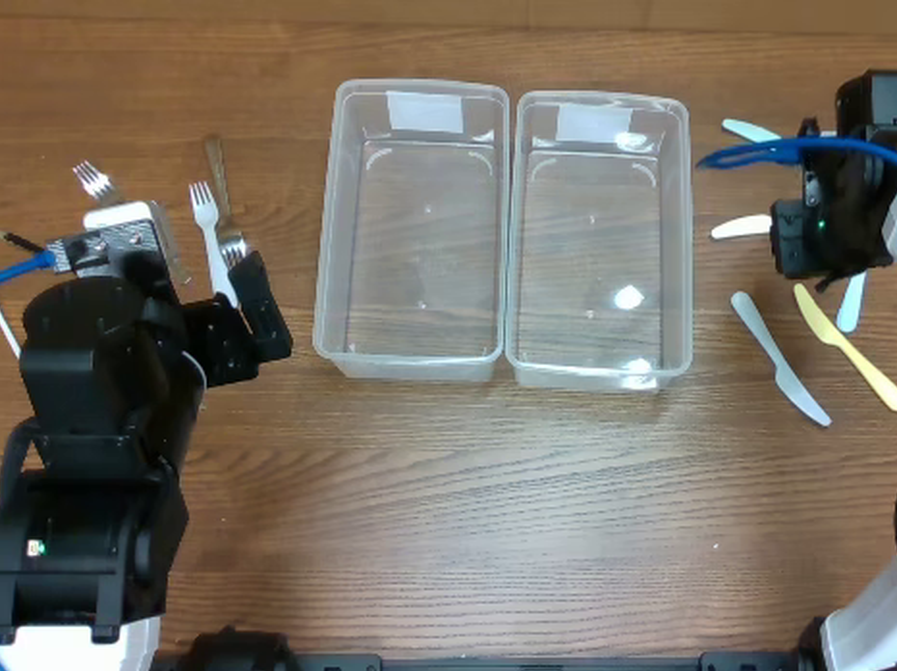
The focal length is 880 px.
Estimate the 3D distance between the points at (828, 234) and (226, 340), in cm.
47.7
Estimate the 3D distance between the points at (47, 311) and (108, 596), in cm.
14.4
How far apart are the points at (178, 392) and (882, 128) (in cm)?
52.7
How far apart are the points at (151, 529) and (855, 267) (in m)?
0.602
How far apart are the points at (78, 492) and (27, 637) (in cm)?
7.0
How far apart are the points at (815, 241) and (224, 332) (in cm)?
48.3
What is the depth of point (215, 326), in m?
0.559
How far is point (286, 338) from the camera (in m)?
0.595
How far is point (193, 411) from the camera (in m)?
0.530
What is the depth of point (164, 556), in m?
0.450
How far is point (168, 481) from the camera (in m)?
0.459
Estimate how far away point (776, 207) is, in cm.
77.5
